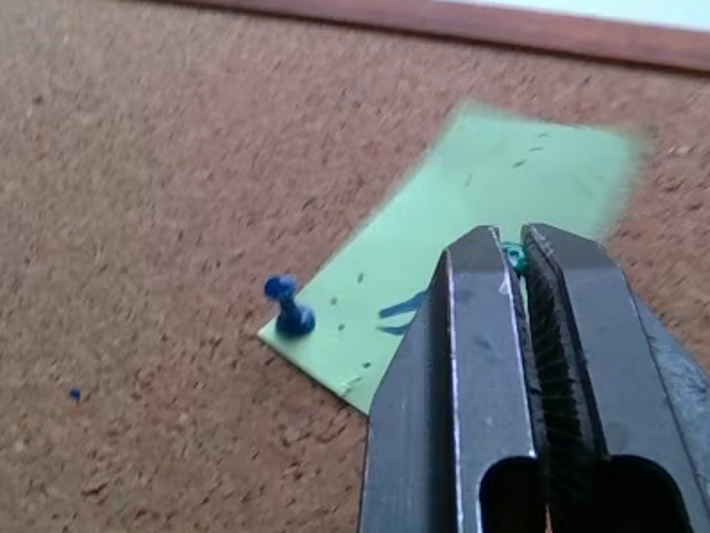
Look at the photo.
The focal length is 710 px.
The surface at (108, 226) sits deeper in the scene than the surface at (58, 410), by 31 millimetres.
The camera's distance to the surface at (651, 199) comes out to 148 millimetres.
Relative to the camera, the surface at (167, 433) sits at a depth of 129 millimetres.
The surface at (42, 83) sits 214 millimetres from the camera.
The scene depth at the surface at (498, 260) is 83 millimetres.
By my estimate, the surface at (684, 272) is 134 millimetres from the camera.
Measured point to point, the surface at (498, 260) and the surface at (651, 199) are 82 millimetres apart.
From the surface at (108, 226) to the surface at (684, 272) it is 127 millimetres.
